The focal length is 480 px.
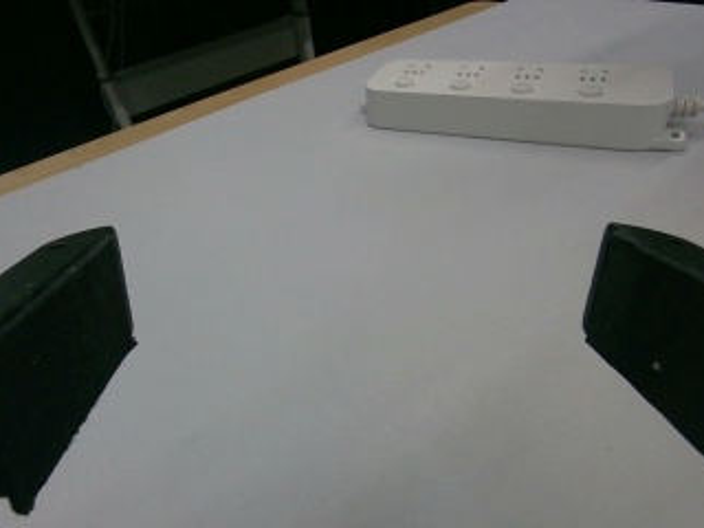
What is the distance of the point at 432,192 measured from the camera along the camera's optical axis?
1.011 feet

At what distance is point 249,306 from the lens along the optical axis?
0.806 ft

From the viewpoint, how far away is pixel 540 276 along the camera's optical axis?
0.241 metres

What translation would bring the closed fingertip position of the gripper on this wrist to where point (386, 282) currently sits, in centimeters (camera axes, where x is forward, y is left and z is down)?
(13.8, -1.4, 0.8)

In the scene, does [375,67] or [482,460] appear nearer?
[482,460]

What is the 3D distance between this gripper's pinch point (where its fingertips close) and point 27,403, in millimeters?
71

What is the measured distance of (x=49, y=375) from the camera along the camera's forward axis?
64 mm

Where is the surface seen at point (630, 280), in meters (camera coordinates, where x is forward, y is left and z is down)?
(0.084, -0.047, 0.003)

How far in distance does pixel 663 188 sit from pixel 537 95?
98 millimetres

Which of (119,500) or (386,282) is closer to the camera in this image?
(119,500)

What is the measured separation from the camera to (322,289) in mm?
251

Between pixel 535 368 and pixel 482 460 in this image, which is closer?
pixel 482 460

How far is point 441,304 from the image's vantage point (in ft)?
0.765

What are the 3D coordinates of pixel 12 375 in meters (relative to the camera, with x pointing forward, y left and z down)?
(0.057, 0.043, 0.014)

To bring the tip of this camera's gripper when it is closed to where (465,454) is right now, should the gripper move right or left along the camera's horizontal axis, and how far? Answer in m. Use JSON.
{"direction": "right", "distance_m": 0.038}

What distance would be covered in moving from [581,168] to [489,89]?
86mm

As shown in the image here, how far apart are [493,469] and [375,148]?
0.829 ft

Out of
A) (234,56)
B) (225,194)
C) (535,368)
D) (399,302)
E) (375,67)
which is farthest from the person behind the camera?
(234,56)

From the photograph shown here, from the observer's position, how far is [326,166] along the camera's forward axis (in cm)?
35.0

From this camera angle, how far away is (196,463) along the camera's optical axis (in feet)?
0.597

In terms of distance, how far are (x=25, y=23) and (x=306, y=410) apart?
185.1 cm

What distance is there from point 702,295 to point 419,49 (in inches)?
20.74

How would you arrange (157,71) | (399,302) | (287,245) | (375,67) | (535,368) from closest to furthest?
(535,368) < (399,302) < (287,245) < (375,67) < (157,71)

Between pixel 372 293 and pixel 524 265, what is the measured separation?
0.079m

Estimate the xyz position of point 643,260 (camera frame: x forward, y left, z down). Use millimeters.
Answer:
(81, -48, -1)

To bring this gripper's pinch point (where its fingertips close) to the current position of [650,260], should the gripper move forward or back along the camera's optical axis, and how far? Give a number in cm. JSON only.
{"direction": "back", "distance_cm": 3.2}

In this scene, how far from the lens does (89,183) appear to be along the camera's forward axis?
14.77 inches
